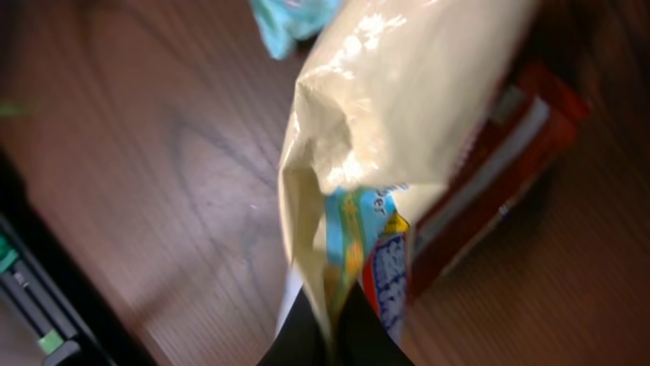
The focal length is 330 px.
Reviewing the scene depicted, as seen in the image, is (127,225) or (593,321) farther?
(127,225)

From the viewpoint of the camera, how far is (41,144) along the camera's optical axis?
27.1 centimetres

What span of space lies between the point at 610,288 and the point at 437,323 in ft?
0.342

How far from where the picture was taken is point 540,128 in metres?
0.179

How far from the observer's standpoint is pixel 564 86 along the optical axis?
0.589ft

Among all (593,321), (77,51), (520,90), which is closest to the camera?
(520,90)

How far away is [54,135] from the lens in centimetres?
26.6

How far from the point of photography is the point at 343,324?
0.069 meters

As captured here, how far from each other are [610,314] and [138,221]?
0.334 metres

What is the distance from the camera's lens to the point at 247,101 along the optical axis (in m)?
0.225

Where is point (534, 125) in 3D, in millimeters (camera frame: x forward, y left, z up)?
(178, -116, 31)

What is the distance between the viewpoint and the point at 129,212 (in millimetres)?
264

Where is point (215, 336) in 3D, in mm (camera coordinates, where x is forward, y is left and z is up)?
(267, 87, -126)

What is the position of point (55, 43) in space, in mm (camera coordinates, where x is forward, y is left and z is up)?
(250, 204, 106)

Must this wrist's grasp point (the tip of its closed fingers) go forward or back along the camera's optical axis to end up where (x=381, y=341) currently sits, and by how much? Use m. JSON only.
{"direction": "back", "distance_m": 0.033}

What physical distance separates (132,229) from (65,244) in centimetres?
7.4

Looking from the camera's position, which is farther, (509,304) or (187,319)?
(187,319)

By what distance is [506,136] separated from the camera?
0.585 feet

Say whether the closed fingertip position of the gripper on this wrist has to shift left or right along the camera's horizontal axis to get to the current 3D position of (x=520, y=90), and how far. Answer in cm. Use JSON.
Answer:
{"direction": "right", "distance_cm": 10.7}

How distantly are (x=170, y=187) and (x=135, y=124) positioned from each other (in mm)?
54

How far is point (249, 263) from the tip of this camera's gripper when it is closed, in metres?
0.165

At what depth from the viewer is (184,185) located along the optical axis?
9.78 inches

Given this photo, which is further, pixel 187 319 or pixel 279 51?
pixel 187 319

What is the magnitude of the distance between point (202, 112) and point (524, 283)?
243mm

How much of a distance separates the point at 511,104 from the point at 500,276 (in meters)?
0.108

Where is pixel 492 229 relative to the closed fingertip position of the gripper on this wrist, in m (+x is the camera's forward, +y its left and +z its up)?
(0.108, -0.105, 0.005)

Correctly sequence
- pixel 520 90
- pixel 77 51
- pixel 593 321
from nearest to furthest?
pixel 520 90 → pixel 593 321 → pixel 77 51
